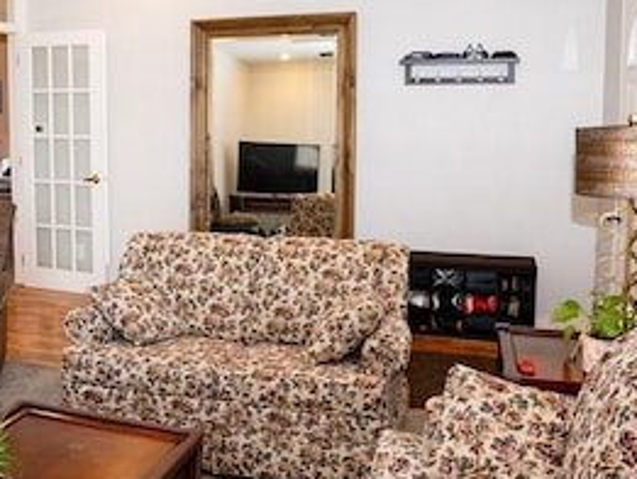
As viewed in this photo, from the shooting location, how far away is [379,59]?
5.22 meters

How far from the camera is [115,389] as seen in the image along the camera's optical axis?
313 centimetres

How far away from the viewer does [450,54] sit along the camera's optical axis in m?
5.10

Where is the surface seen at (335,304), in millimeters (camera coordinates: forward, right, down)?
(3414, 54, 273)

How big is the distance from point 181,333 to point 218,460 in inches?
24.7

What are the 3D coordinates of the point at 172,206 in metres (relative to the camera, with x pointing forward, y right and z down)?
(5.64, -1.10, -0.25)

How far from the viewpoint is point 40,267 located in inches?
236

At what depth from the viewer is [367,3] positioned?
5.17 m

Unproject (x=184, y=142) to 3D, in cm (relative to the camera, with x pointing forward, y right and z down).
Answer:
(553, -100, -71)

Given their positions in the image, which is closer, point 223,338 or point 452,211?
point 223,338

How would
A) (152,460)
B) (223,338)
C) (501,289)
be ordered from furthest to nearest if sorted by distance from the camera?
1. (501,289)
2. (223,338)
3. (152,460)

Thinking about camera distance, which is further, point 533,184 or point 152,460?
point 533,184

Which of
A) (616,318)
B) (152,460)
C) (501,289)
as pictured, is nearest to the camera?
(152,460)

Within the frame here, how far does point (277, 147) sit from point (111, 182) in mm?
1325

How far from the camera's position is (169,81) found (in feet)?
18.1

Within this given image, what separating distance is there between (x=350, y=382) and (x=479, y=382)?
65 cm

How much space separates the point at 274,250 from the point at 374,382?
87 centimetres

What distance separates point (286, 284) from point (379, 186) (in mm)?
1977

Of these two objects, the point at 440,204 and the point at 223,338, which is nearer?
the point at 223,338

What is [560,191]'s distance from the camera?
5.16 metres

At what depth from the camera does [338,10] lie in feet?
17.1

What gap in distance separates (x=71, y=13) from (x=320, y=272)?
133 inches

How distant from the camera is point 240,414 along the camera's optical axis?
3.05 meters
